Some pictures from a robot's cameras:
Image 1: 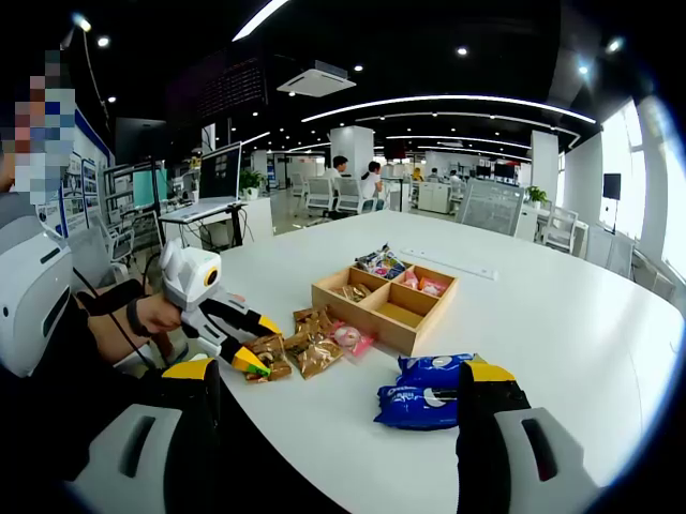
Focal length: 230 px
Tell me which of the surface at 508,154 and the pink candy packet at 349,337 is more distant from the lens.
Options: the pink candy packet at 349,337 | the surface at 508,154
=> the surface at 508,154
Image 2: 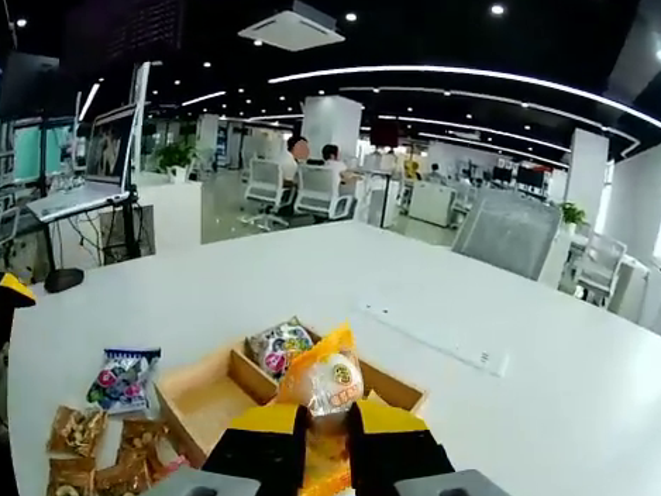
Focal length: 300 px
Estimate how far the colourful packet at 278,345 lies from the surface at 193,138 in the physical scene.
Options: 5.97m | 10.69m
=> 5.97m
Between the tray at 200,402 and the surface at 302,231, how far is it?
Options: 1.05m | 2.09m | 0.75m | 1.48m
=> 0.75m
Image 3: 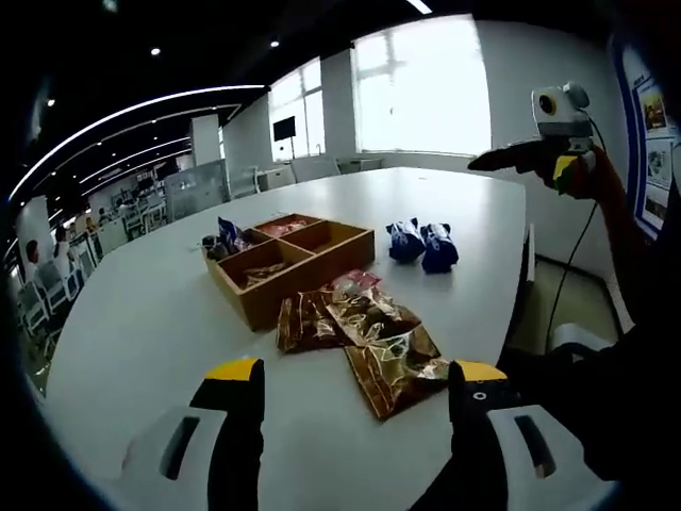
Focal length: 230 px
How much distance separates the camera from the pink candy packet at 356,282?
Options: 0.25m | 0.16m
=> 0.25m
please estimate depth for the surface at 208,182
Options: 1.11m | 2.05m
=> 1.11m
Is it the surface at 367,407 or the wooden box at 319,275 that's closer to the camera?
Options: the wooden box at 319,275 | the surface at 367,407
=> the surface at 367,407
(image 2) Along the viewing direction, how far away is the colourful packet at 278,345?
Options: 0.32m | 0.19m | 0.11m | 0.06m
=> 0.32m
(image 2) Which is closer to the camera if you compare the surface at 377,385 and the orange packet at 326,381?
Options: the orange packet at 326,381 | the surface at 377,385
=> the orange packet at 326,381
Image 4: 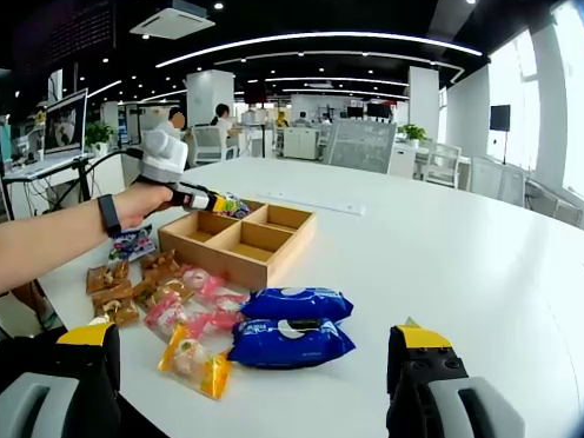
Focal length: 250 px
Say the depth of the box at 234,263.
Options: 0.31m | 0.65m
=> 0.31m
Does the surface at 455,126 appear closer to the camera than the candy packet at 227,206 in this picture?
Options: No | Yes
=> No
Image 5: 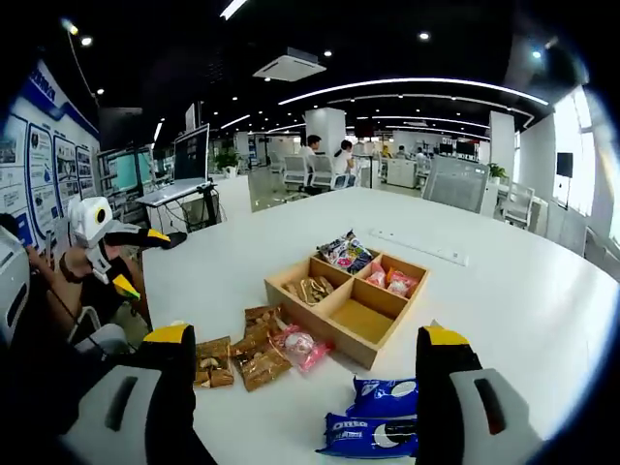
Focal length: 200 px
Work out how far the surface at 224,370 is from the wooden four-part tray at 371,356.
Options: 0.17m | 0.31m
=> 0.17m
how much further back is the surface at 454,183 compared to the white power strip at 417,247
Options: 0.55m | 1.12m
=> 0.55m
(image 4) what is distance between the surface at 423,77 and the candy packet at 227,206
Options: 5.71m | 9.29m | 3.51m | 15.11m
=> 5.71m
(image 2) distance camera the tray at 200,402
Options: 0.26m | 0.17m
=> 0.26m
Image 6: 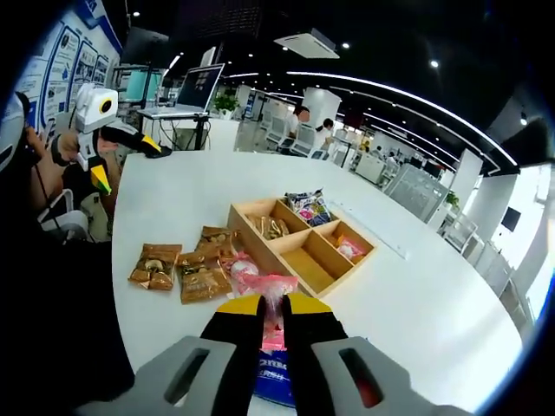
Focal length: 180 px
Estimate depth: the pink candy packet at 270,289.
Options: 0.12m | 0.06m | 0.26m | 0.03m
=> 0.12m
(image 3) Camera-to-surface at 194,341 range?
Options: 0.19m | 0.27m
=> 0.19m
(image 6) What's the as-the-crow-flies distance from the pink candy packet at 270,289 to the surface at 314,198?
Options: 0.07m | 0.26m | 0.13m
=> 0.26m
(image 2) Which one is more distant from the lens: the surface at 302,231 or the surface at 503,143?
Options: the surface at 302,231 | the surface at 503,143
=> the surface at 503,143
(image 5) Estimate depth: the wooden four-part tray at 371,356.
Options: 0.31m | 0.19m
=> 0.19m
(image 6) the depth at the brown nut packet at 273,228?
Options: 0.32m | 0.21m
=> 0.32m
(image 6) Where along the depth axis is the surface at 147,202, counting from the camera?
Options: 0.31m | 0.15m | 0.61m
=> 0.31m
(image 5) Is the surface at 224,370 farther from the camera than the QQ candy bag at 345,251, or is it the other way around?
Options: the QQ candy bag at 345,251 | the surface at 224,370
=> the QQ candy bag at 345,251
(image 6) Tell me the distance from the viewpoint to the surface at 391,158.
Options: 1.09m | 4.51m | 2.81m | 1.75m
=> 4.51m
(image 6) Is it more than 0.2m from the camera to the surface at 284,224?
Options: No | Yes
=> Yes
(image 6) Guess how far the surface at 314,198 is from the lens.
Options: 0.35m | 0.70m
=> 0.35m
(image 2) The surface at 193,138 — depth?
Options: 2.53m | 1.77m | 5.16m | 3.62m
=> 5.16m
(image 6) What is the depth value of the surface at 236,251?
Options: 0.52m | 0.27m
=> 0.27m
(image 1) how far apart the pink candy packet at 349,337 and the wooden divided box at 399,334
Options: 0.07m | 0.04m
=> 0.07m
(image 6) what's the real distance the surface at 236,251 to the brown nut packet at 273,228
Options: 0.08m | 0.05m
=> 0.08m
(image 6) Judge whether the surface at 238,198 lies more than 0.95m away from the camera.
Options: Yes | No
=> No
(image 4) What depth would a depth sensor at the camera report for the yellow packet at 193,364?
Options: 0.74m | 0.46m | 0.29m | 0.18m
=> 0.18m
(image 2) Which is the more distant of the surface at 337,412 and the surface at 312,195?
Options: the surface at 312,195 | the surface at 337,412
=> the surface at 312,195
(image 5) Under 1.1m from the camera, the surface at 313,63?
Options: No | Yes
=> No
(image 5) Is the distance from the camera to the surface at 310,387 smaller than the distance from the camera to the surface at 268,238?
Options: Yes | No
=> Yes
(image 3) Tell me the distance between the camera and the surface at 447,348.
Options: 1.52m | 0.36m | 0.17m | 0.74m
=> 0.17m
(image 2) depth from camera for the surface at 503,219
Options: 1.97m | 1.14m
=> 1.14m
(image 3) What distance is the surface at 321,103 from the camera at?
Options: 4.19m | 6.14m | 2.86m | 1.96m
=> 2.86m
